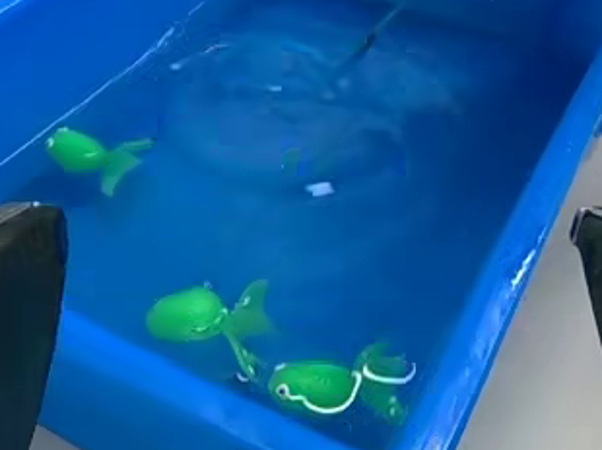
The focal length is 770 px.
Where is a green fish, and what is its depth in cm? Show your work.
Location: (76, 152)
Edge pixels: (51, 156), (134, 168)
Apparent size = √((134 − 51)² + (168 − 156)²) = 84 px
Actual size ≈ 3.0 cm
Distance from the camera = focal length × actual size ÷ apparent size = 770 × 3.0 ÷ 84 = 27.5 cm
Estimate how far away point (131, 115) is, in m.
0.31
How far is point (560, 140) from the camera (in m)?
0.21
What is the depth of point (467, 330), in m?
0.17
